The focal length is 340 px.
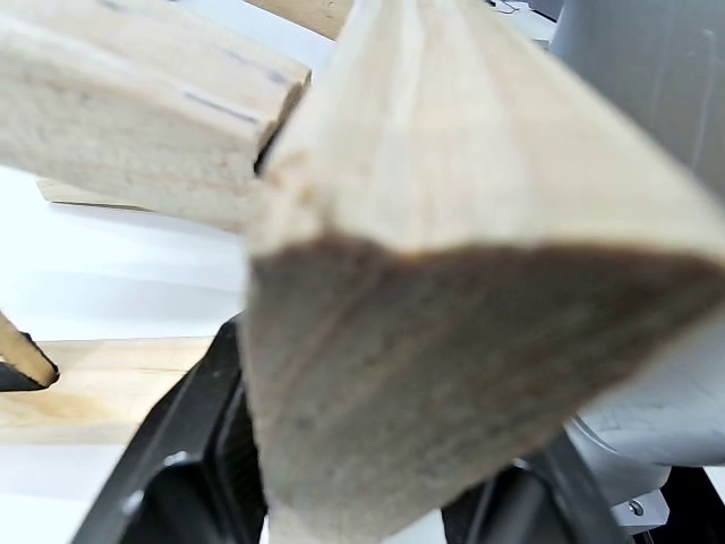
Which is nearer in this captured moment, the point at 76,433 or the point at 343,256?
the point at 343,256

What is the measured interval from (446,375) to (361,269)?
19mm

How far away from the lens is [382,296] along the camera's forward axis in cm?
4.2

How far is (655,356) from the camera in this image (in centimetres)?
4.5

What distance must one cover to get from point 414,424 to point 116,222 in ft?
0.862

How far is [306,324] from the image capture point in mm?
45

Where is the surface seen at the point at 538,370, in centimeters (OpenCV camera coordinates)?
(2.3, 1.1, 4.6)

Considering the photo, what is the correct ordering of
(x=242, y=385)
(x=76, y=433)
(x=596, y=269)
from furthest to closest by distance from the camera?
(x=76, y=433) → (x=242, y=385) → (x=596, y=269)

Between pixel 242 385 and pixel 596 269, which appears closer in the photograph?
pixel 596 269

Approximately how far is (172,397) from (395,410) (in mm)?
39

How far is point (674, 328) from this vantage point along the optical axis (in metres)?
0.044

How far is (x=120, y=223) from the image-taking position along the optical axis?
0.235m

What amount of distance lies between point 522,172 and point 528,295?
1.7 cm

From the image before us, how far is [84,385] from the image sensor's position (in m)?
0.144

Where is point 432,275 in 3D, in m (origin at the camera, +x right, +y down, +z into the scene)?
(0.008, -0.002, 0.040)

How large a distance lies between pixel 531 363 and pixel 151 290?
206 mm

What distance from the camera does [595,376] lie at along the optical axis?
0.153 ft

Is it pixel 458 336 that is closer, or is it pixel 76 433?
pixel 458 336

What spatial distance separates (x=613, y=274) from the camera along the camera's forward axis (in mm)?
41

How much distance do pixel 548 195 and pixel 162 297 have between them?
0.660 feet

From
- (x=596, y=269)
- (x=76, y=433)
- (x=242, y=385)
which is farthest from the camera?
(x=76, y=433)

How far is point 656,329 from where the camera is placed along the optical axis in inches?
1.71

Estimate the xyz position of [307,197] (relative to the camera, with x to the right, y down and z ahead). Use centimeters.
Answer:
(-0.8, -1.3, 4.7)
